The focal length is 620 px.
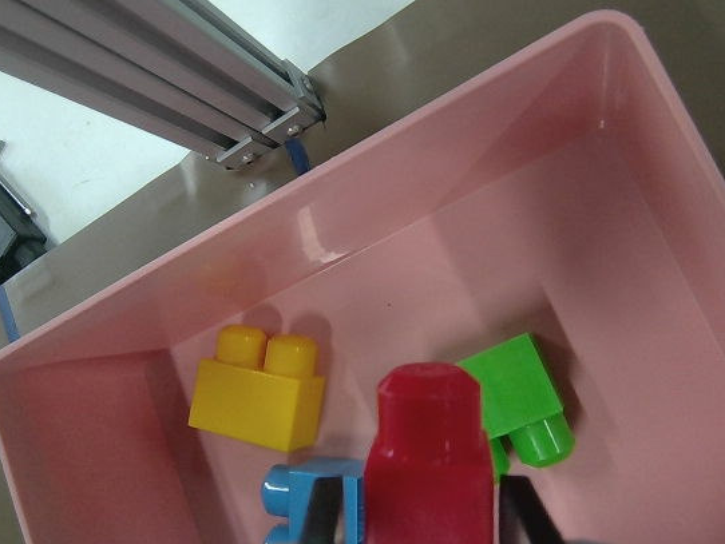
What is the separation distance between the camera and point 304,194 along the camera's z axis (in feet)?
0.813

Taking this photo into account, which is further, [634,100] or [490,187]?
[490,187]

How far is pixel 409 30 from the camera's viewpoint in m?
0.336

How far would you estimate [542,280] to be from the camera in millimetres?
301

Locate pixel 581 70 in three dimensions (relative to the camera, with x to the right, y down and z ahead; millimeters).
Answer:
(82, -76, 232)

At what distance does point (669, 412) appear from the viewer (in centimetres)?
27.7

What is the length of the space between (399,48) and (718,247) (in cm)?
19.9

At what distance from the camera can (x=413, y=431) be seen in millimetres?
152

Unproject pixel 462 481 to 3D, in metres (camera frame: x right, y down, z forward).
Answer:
(0.024, 0.051, 0.148)

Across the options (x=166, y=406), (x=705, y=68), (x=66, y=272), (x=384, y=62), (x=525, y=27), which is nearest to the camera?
(x=705, y=68)

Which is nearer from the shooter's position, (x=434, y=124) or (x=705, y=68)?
(x=434, y=124)

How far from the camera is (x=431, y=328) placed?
32.0 cm

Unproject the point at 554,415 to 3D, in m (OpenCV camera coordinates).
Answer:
(0.085, 0.063, 0.269)

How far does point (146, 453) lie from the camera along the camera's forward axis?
0.357 metres

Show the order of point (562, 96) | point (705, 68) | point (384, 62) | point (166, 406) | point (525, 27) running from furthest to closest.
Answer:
point (166, 406), point (384, 62), point (525, 27), point (705, 68), point (562, 96)

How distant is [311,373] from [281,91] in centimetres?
14.6

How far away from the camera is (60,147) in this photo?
1.703 ft

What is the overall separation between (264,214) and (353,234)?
69 millimetres

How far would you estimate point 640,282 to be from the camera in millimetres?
285

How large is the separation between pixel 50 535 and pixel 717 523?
0.998ft

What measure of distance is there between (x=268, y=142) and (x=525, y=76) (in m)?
0.168

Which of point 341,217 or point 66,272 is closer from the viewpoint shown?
point 341,217

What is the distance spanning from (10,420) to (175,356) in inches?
3.87
